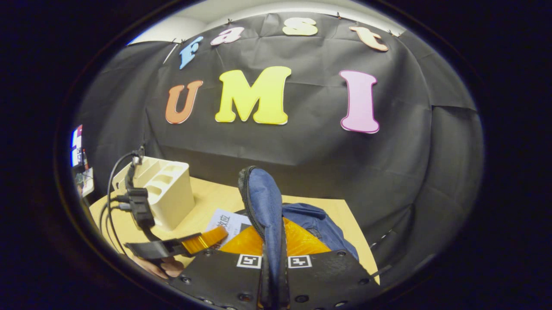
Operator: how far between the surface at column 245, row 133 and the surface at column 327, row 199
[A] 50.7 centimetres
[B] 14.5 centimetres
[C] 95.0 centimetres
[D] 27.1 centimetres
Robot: [A] 50.7 centimetres
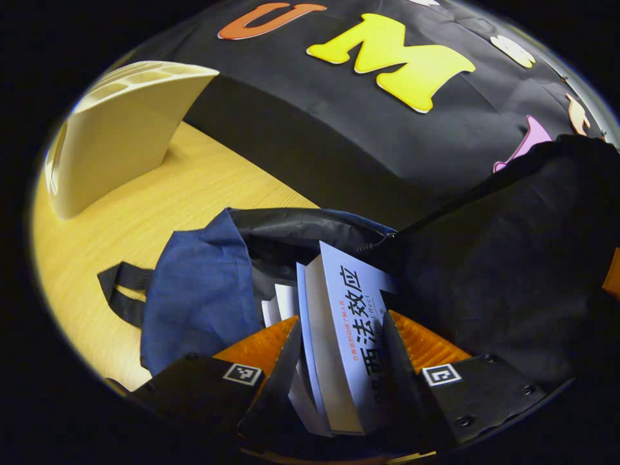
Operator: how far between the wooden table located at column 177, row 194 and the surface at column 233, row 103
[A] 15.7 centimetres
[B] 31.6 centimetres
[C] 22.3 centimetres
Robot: [B] 31.6 centimetres
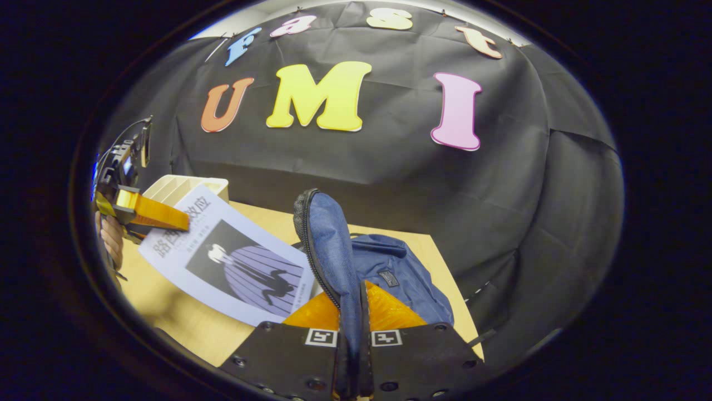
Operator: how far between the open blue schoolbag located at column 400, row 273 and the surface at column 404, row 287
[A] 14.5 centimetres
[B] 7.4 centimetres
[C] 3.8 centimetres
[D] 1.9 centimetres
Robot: [C] 3.8 centimetres
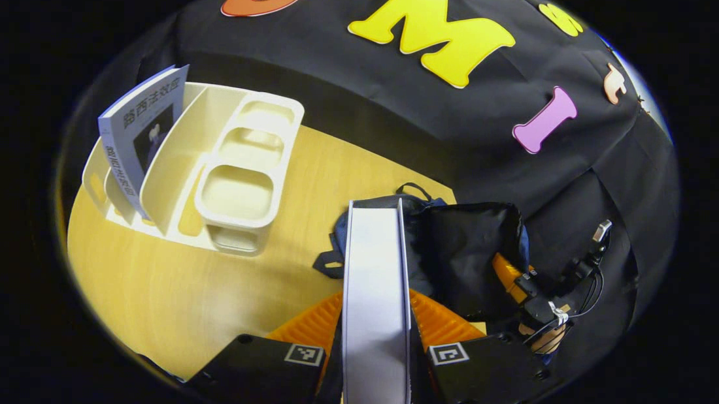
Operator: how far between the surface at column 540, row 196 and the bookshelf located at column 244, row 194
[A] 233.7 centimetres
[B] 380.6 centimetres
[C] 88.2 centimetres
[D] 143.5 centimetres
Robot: [C] 88.2 centimetres
